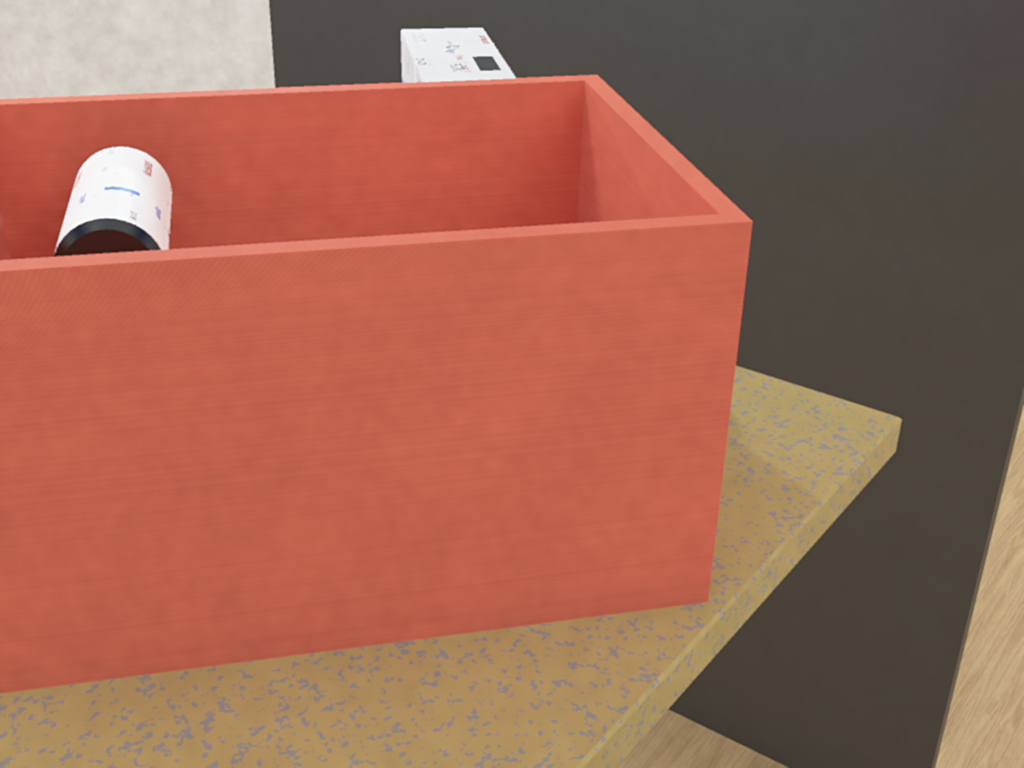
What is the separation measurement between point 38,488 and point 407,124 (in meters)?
0.33

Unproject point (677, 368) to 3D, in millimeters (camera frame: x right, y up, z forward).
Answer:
(80, 7, 609)

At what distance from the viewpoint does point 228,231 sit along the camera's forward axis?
0.79 m

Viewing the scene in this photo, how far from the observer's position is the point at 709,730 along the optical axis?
1.57m

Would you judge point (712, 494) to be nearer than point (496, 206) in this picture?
Yes

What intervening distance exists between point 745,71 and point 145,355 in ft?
2.67

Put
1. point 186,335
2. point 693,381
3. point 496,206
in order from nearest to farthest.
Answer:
point 186,335, point 693,381, point 496,206

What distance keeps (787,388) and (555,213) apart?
0.22 m

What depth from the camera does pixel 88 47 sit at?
348.3 centimetres

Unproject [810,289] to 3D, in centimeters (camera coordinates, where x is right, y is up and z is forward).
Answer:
(29.6, 9.4, 125.1)

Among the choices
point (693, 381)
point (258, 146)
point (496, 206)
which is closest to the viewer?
point (693, 381)

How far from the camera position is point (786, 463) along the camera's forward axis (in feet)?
2.66

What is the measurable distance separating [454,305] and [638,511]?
156 millimetres

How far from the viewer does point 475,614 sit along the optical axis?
0.65 m

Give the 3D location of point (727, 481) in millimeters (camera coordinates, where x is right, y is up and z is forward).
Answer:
(135, -61, 791)

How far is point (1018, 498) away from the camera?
2040mm

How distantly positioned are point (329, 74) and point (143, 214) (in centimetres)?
94.4

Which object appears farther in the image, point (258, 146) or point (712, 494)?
point (258, 146)

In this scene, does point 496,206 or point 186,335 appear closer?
point 186,335

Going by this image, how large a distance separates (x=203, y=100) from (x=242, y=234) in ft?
0.29

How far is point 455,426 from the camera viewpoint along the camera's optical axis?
0.60 m

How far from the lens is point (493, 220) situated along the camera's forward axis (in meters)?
0.82

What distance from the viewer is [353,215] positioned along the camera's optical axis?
799 mm
